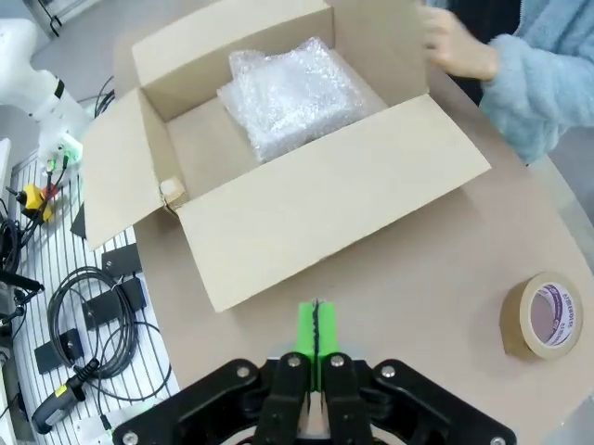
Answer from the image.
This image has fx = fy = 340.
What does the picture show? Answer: A black gripper with green fingertips faces an open cardboard box holding bubble wrap, with a roll of tape on the table and a person's hand at the box's edge.
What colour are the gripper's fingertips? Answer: Bright green
Range to the tape roll at x=548, y=318? (Unit: cm) Round it. Answer: 35
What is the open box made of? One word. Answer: Cardboard
